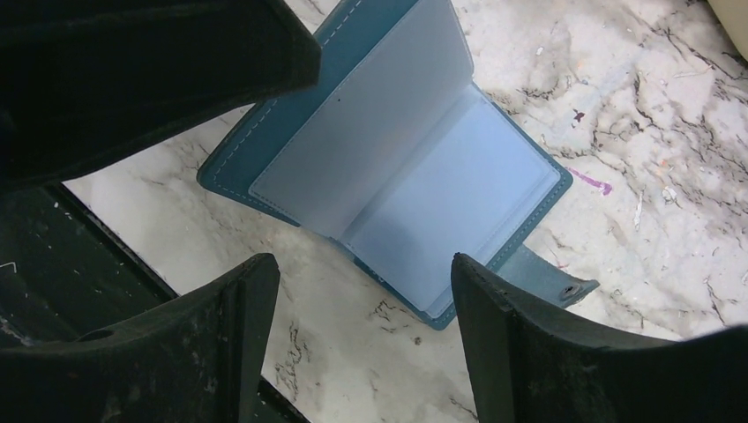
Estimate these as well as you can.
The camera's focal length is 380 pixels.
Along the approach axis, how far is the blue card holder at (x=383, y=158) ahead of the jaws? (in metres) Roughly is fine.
0.05 m
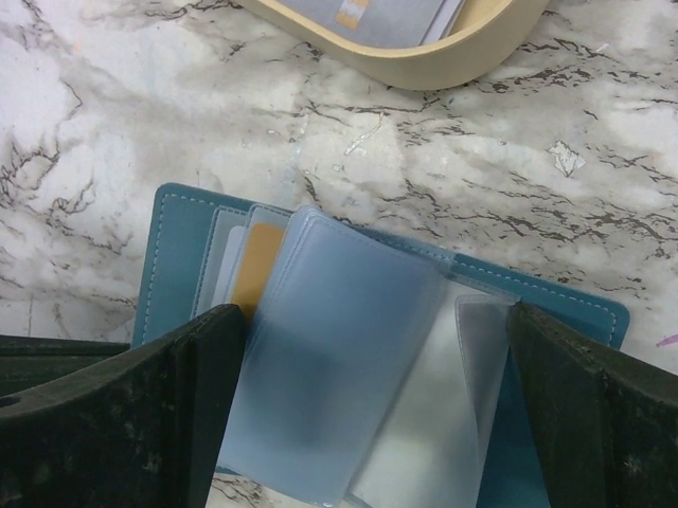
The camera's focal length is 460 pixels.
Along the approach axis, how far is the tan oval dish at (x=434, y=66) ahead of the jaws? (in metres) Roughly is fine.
0.04 m
